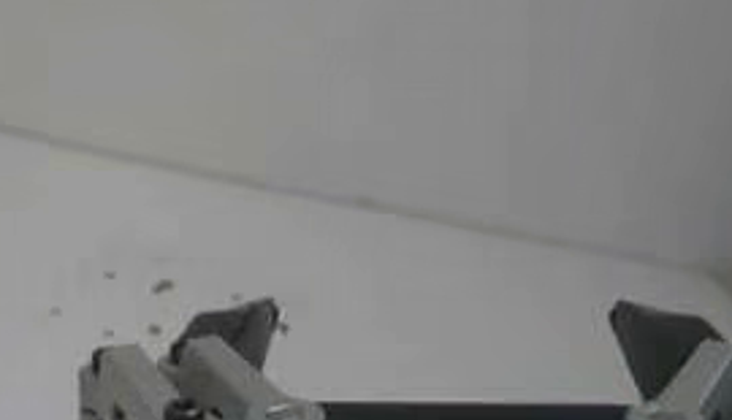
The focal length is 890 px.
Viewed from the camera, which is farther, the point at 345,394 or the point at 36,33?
the point at 36,33

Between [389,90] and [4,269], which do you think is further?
[389,90]

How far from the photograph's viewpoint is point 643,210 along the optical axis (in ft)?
1.953

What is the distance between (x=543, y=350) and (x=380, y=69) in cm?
20.9

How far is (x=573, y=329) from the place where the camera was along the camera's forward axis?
0.512 metres

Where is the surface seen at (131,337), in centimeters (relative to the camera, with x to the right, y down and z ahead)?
(-11.1, 5.9, 43.5)

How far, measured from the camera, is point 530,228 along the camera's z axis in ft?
1.996

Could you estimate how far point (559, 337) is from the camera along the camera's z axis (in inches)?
19.70

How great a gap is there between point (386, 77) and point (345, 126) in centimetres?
4.4

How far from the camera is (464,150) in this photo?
1.943 feet

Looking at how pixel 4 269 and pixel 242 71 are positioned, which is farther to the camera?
pixel 242 71

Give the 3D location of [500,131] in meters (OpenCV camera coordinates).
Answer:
(0.089, -0.053, 0.584)

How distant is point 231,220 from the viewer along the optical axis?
56.1 centimetres

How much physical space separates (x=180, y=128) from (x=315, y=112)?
95mm

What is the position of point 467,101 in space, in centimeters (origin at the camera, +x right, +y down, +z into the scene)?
(6.7, -7.2, 57.8)

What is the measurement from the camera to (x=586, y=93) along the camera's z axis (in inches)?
22.30

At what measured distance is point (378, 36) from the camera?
1.862 feet

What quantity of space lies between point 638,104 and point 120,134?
350mm

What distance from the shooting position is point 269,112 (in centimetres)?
59.8

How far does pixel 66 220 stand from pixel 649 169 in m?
0.368

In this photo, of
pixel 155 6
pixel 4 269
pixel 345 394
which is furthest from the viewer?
pixel 155 6

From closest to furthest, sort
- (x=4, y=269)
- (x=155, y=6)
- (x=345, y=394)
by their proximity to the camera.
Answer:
1. (x=345, y=394)
2. (x=4, y=269)
3. (x=155, y=6)

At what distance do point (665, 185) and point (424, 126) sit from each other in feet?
0.545
